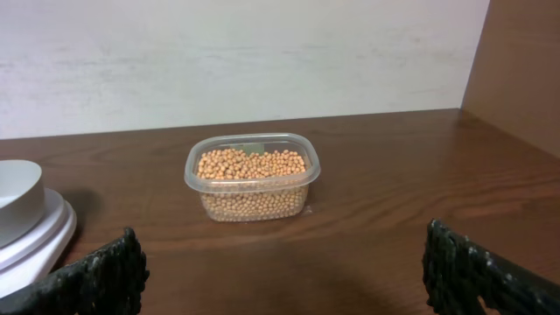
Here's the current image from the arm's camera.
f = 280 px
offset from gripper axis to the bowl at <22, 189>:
10.1 inches left, 3.0 inches down
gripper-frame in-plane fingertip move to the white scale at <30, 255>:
9.7 inches left, 5.3 inches down
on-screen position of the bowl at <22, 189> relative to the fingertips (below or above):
above
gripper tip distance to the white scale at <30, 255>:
12.3 inches
